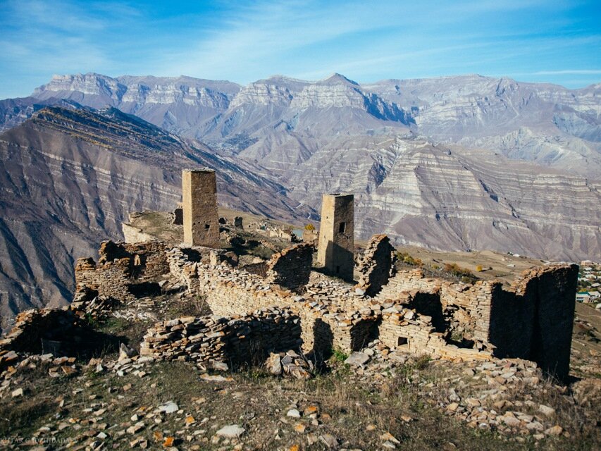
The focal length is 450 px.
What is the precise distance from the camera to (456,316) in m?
11.2

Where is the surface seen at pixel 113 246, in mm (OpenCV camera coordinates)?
(-7532, 848, 18066)

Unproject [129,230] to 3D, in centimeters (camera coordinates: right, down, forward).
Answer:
(-1463, 47, 3825)

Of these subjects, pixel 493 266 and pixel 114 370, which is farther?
pixel 493 266

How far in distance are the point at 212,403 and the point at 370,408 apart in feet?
7.68

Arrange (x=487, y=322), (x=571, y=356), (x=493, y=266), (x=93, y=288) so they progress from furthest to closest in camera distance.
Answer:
1. (x=493, y=266)
2. (x=571, y=356)
3. (x=93, y=288)
4. (x=487, y=322)

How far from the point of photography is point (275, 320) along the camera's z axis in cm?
921

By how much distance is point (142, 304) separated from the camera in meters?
13.3

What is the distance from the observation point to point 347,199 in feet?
88.9

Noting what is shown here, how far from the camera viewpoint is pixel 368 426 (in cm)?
596

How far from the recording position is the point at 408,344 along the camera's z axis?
357 inches

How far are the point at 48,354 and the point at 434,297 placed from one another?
8532mm

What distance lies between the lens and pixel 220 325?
8505 mm

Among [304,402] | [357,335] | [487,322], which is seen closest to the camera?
[304,402]

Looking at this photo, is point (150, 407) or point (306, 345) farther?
point (306, 345)

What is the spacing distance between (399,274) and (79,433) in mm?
9501

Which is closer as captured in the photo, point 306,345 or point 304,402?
point 304,402

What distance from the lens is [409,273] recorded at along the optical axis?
517 inches

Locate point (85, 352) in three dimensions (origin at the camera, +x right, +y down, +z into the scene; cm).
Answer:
(-476, 282, 993)

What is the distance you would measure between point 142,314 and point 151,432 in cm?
715

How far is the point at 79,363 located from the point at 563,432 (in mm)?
7725

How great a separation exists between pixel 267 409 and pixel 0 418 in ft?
12.0

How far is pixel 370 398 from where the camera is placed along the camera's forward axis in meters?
7.28
